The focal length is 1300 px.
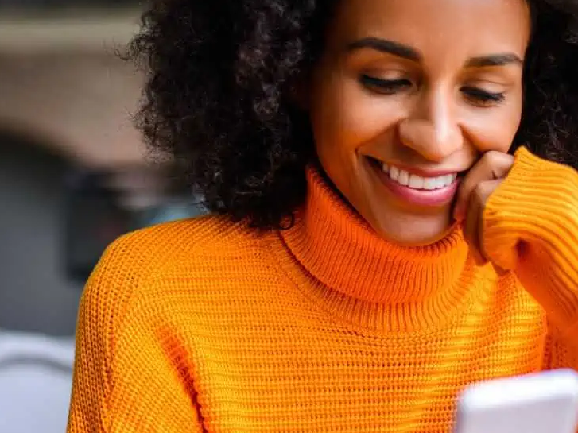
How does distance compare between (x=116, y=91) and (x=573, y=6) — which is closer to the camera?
(x=573, y=6)

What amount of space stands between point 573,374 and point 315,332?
35 centimetres

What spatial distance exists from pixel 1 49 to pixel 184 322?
895 centimetres

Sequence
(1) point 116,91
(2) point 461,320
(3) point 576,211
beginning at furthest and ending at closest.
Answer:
(1) point 116,91 > (2) point 461,320 > (3) point 576,211

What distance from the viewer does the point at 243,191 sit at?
1105 mm

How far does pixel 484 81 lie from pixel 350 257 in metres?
0.17

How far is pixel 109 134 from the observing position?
9.33 metres

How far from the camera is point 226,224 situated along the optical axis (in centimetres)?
112

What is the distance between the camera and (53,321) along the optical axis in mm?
10358

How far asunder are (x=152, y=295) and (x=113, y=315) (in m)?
0.04

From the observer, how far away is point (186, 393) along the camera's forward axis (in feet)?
3.37

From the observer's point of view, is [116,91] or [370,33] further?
[116,91]

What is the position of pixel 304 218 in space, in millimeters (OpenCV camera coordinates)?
(12, 2, 1101)

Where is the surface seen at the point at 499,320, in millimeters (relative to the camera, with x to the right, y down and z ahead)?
(172, 86, 1097)

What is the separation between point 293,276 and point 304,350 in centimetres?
6

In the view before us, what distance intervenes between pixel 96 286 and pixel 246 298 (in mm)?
122

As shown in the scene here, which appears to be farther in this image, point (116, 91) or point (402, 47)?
point (116, 91)

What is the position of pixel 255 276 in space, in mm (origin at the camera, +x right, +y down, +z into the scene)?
(-28, 50, 1081)

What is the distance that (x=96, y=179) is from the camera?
9595 millimetres

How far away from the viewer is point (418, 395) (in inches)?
41.7

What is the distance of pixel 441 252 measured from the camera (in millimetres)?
1019

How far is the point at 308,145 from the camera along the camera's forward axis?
1.12 metres

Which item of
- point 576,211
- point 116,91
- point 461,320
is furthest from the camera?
point 116,91
